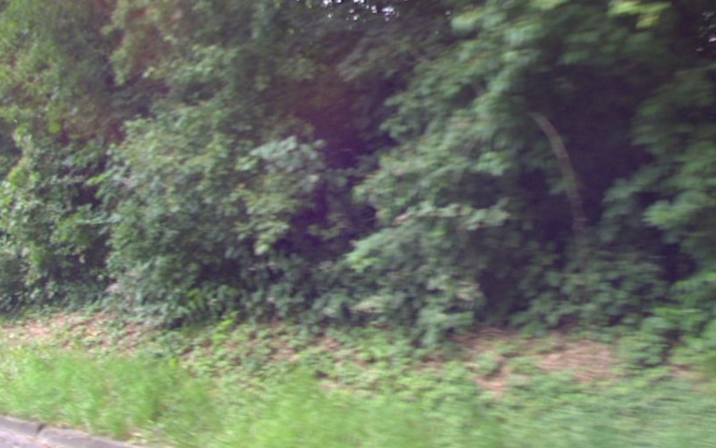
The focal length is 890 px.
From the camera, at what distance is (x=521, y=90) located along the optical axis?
20.7 ft

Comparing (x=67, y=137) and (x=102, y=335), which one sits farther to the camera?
(x=67, y=137)

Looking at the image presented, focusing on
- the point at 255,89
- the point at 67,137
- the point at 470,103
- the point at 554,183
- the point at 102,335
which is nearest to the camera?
the point at 470,103

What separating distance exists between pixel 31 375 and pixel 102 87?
19.5ft

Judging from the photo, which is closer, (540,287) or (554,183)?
(540,287)

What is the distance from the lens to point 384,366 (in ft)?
24.5

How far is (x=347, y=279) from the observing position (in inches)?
336

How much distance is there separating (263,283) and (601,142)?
12.5ft

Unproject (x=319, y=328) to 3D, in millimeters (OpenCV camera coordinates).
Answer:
(-373, 1001, 8673)

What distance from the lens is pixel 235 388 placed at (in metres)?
7.76

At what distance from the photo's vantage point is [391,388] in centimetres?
687

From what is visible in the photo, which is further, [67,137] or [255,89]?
[67,137]

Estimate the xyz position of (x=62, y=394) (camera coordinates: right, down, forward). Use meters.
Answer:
(-2.75, 1.55, 8.23)

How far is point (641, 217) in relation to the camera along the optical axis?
6.77 meters

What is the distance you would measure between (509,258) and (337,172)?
2290 mm

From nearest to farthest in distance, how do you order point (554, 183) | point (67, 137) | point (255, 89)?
1. point (554, 183)
2. point (255, 89)
3. point (67, 137)

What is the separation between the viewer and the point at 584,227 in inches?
298

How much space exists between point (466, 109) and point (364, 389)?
2.34 meters

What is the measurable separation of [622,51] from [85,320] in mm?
8436

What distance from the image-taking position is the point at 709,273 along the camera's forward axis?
6035 millimetres

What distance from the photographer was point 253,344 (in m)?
8.86

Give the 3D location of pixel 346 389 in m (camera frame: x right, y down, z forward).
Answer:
(-0.09, 1.34, 7.32)

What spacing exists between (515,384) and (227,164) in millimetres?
3621
